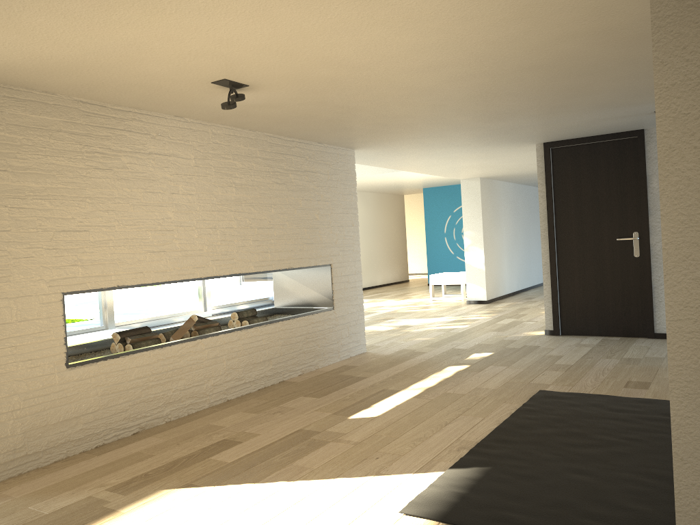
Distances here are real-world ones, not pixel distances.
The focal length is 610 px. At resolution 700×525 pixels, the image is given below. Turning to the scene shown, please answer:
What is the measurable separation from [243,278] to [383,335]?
4505mm

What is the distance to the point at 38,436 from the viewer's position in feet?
10.2

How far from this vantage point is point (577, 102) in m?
4.27

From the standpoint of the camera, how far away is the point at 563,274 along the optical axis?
610 centimetres

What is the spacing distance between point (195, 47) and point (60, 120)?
1.11 meters

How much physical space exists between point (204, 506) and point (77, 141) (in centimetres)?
208

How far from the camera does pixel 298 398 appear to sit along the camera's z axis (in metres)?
4.22

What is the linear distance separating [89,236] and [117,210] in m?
0.25

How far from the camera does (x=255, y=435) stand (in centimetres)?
344

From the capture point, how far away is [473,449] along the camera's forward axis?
296 cm

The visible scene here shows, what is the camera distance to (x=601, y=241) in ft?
19.3

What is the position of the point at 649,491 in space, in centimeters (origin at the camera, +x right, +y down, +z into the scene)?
(118, 93, 238)

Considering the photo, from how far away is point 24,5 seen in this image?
6.97 feet

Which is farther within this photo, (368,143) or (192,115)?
(368,143)

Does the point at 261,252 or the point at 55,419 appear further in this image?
the point at 261,252

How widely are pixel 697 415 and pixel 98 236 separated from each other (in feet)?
10.2

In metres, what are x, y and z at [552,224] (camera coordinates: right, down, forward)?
(2.03, -0.30, 6.08)

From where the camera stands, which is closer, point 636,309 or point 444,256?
point 636,309

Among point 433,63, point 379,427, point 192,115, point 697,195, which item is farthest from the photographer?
point 192,115

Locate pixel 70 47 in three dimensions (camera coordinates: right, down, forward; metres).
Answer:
(-1.18, -0.88, 2.57)

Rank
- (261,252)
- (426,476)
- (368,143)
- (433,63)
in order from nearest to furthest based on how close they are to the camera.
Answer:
(426,476), (433,63), (261,252), (368,143)

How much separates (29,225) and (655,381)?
13.0 feet

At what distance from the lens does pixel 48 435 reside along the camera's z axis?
316 cm
